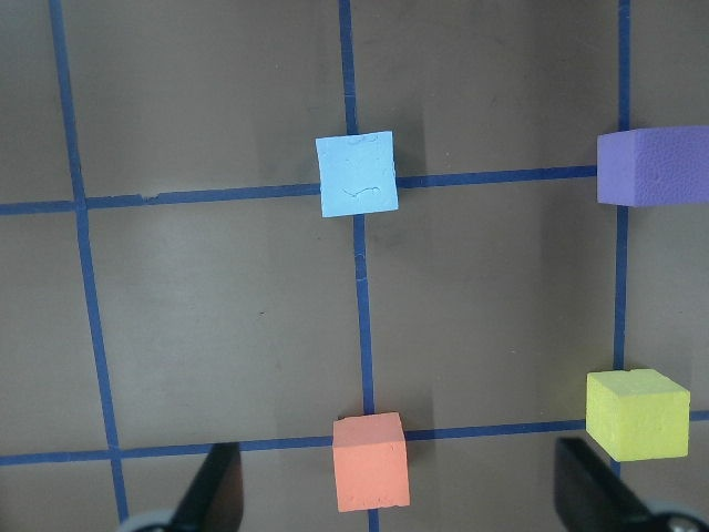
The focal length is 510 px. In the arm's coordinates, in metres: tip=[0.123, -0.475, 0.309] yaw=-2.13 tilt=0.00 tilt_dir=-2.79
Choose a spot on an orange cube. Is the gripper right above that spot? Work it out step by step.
Orange cube: at (368, 442)
Spot straight below the gripper: (370, 296)
Error right in the image ≈ -0.004 m
Error up in the image ≈ -0.117 m
Image right, in the arm's axes = (cos(yaw), sin(yaw)) = (cos(-2.13), sin(-2.13)) = (-0.531, -0.848)
Image up, in the arm's axes = (-sin(yaw), cos(yaw)) = (0.848, -0.531)
Move = error right × image right + error up × image up = -0.004 × (-0.531, -0.848) + (-0.117) × (0.848, -0.531) = (-0.097, 0.066) m
New position = tip + move = (0.123, -0.475) + (-0.097, 0.066) = (0.026, -0.409) m
Distance to move = √((-0.097)² + 0.066²) = 0.117 m
Lined up (within 0.02 m)? 0.117 ≥ 0.02, so no
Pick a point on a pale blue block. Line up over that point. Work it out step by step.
Pale blue block: at (358, 182)
Spot straight below the gripper: (370, 296)
Error right in the image ≈ -0.010 m
Error up in the image ≈ 0.100 m
Image right, in the arm's axes = (cos(yaw), sin(yaw)) = (cos(-2.13), sin(-2.13)) = (-0.531, -0.848)
Image up, in the arm's axes = (-sin(yaw), cos(yaw)) = (0.848, -0.531)
Move = error right × image right + error up × image up = -0.010 × (-0.531, -0.848) + 0.100 × (0.848, -0.531) = (0.090, -0.045) m
New position = tip + move = (0.123, -0.475) + (0.090, -0.045) = (0.213, -0.520) m
Distance to move = √(0.090² + (-0.045)²) = 0.101 m
Lined up before moving (within 0.02 m)? 0.101 ≥ 0.02, so no
